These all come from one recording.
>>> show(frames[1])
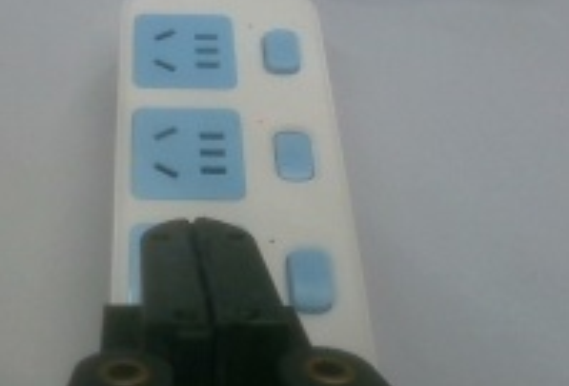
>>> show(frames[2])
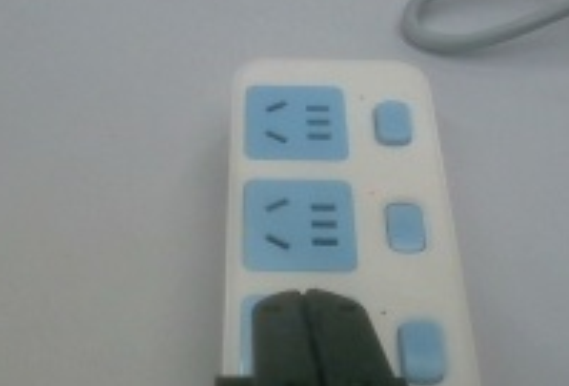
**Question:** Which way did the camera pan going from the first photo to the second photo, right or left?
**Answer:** left

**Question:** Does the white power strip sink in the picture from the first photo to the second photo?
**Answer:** yes

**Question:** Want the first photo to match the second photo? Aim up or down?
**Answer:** up

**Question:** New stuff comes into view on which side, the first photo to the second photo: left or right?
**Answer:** left

